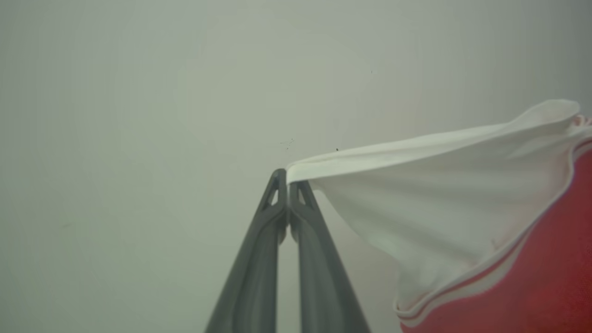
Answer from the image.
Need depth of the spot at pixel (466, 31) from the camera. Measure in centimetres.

44.9cm.

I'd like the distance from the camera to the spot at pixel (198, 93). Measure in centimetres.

37.3cm.

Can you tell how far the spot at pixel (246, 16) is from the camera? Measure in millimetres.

384mm.

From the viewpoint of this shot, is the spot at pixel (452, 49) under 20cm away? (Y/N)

N.

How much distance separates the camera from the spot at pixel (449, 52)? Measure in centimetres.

45.2cm.

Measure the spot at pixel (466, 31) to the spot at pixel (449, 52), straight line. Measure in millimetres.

57mm.

